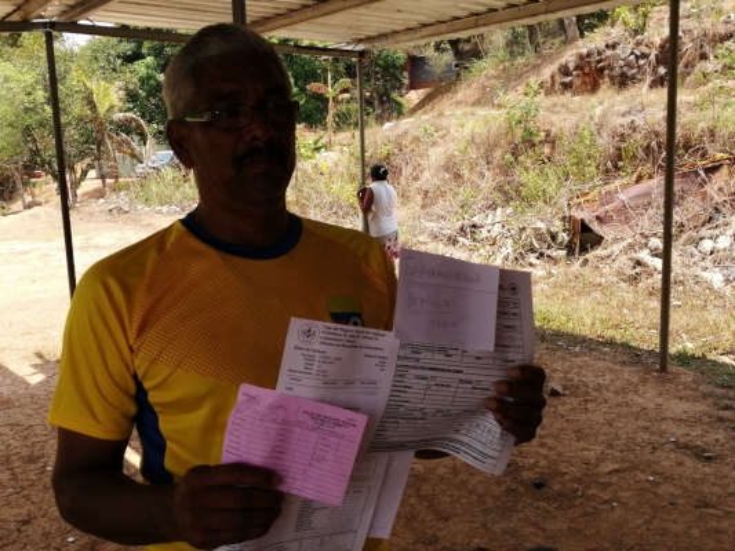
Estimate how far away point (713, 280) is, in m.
7.898
